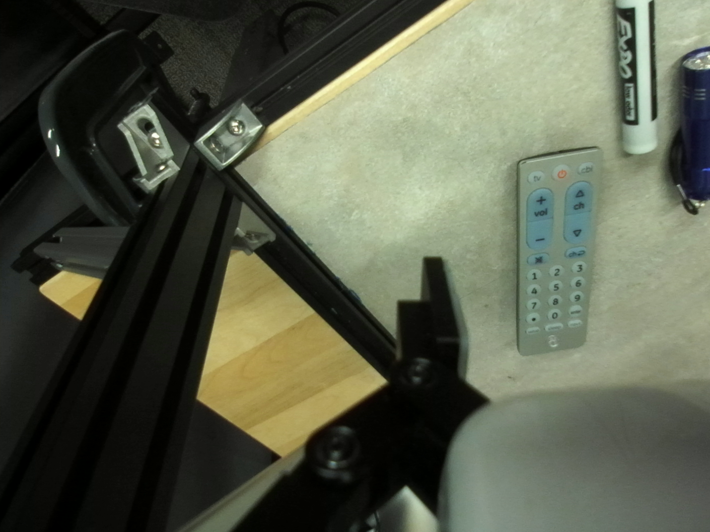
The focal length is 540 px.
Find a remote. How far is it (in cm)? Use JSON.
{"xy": [558, 176], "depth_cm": 30.7}
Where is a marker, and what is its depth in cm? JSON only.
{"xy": [635, 140], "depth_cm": 30.2}
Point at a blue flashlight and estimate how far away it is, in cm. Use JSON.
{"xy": [709, 63], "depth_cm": 27.9}
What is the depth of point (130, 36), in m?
0.369
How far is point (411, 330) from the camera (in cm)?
12.7
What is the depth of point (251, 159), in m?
0.303
